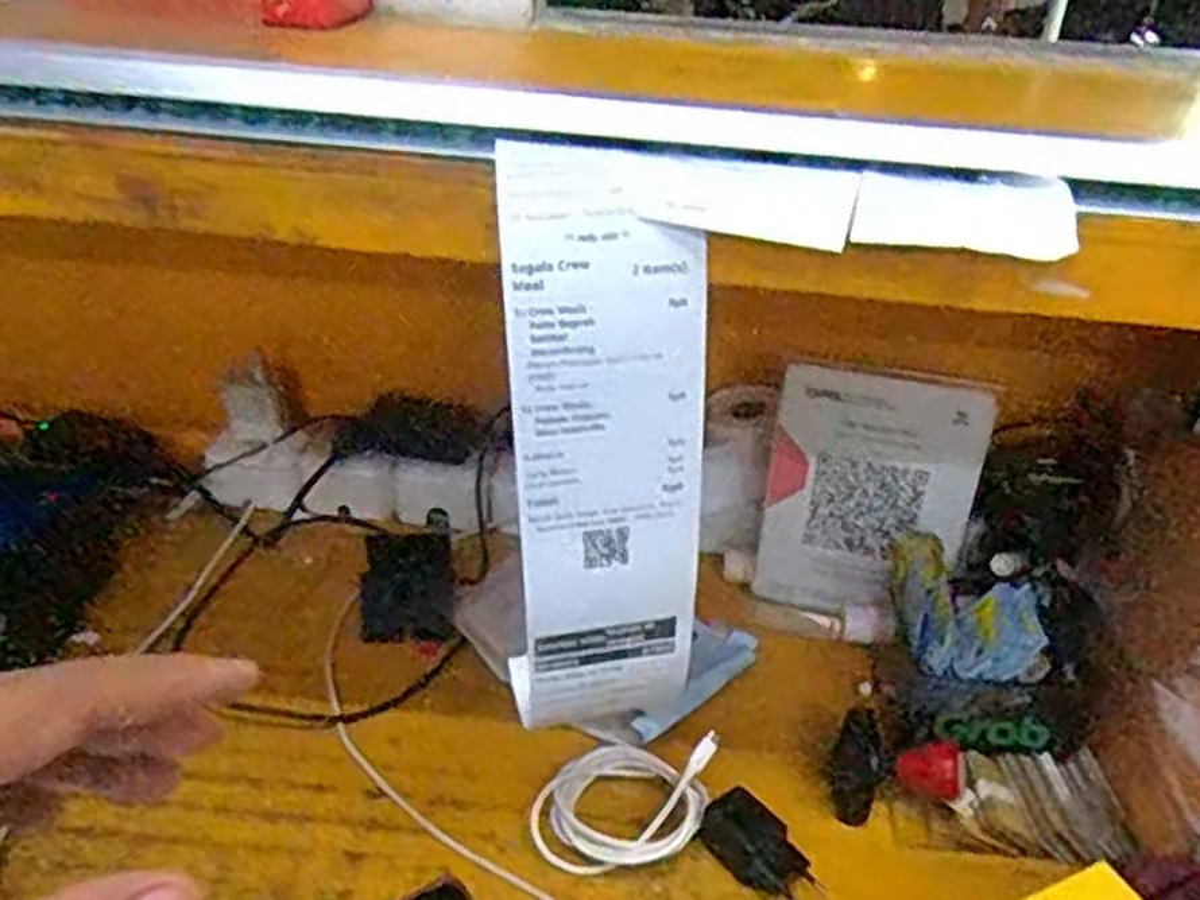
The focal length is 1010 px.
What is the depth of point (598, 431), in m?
0.431
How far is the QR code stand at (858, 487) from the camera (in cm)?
74.3
